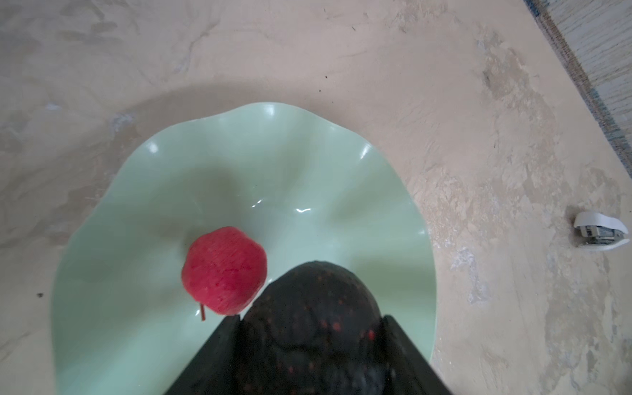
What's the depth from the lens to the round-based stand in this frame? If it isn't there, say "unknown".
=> unknown
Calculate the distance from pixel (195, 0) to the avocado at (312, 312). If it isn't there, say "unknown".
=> ~276 mm
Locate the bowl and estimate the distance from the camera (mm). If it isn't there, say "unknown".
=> (312, 162), 192 mm
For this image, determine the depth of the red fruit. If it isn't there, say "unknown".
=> ~149 mm
